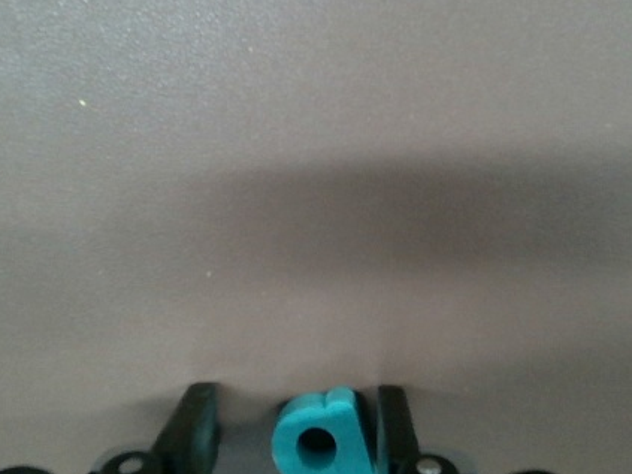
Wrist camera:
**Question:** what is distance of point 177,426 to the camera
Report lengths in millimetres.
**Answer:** 138 millimetres

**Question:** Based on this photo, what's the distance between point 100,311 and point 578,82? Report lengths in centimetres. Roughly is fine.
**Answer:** 14 centimetres

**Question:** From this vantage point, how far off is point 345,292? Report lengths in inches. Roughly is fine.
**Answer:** 6 inches

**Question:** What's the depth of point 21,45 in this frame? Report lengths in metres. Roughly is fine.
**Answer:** 0.14 metres

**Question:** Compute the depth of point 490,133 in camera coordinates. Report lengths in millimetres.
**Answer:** 141 millimetres

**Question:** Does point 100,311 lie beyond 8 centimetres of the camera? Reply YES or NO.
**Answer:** YES

